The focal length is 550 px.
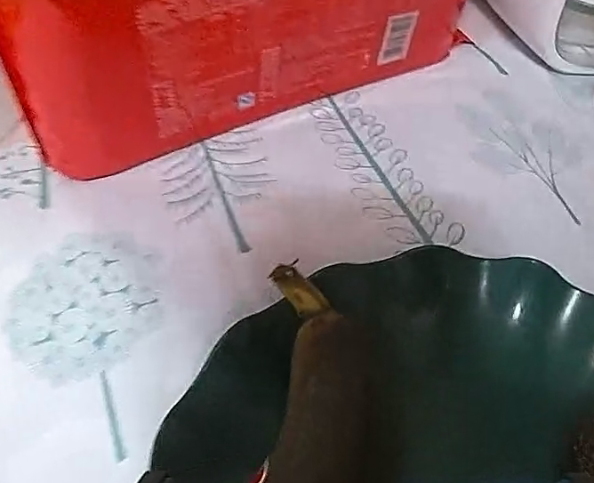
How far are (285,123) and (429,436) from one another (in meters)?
0.200

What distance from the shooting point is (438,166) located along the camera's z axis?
0.976 feet

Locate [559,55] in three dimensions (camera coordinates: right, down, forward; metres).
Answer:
(0.181, -0.140, 0.344)

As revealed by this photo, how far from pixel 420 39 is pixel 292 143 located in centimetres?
10.9

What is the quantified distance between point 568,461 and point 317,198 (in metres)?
0.175

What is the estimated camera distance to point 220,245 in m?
0.266

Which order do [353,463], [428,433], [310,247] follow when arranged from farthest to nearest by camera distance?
[310,247] → [428,433] → [353,463]

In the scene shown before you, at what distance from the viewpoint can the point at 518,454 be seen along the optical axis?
0.624ft

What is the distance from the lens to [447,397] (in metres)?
0.207

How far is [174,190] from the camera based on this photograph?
0.290 metres

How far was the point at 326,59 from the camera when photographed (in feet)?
0.996

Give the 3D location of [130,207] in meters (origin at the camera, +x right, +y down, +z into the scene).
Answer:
(-0.089, -0.020, 0.285)

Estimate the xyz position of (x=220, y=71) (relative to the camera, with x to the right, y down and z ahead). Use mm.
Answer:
(-41, -88, 273)

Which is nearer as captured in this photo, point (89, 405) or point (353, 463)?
point (353, 463)

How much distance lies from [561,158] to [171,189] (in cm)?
22.8

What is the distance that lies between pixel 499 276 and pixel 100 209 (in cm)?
20.5

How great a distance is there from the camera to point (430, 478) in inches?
7.35

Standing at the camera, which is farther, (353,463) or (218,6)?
(218,6)

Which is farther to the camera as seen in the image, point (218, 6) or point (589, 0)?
point (589, 0)

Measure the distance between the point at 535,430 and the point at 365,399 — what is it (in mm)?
75

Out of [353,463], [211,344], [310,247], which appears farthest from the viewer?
[310,247]

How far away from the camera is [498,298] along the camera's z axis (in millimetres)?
222

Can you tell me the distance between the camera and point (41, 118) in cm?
25.4
